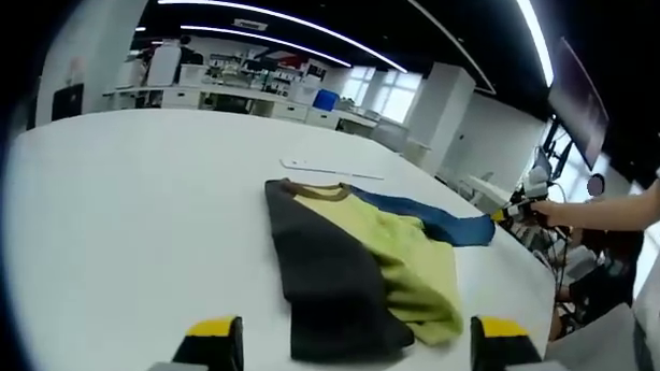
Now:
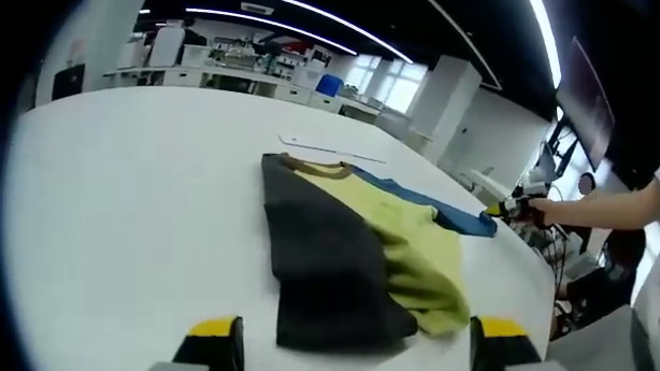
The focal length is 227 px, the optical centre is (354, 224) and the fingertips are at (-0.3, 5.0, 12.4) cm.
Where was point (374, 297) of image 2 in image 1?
[374, 313]
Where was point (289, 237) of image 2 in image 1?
[293, 260]
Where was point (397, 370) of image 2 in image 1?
out of view
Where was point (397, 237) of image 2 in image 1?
[392, 258]
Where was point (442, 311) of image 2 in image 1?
[438, 322]
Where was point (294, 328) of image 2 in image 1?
[304, 343]
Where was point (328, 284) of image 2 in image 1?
[332, 303]
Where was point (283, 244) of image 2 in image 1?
[290, 268]
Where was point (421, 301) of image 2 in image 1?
[418, 314]
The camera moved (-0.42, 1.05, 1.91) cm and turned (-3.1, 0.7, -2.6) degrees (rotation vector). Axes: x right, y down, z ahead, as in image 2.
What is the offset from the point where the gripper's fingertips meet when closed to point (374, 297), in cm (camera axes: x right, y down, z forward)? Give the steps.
Same point in image 1: (374, 313)
Lens distortion: small
With the camera's turn undone = (374, 313) rotated by (3.1, -0.7, 2.6) degrees = (367, 300)
Disparity in x = 367 − 374 = -7 px, too small to triangulate
Estimated depth ≈ 15.5 cm
Right of the camera ≈ 1.5 cm
Down from the camera ≈ 5.2 cm
Offset = (right, down, depth) − fingertips = (1.5, 5.2, 15.5) − (-0.3, 5.0, 12.4) = (1.8, 0.2, 3.1) cm
If I closed now, would that point be between the fingertips? no
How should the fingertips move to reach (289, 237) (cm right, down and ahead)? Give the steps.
Same point in image 1: (293, 260)
Lens distortion: small
With the camera's turn undone = (293, 260) rotated by (3.1, -0.7, 2.6) degrees = (289, 245)
Disparity in y = 245 − 237 = 8 px, too small to triangulate
Estimated depth ≈ 18.3 cm
Right of the camera ≈ -5.4 cm
Down from the camera ≈ 1.1 cm
Offset = (right, down, depth) − fingertips = (-5.4, 1.1, 18.3) − (-0.3, 5.0, 12.4) = (-5.1, -3.9, 5.9) cm
If I closed now, would that point be between the fingertips? no
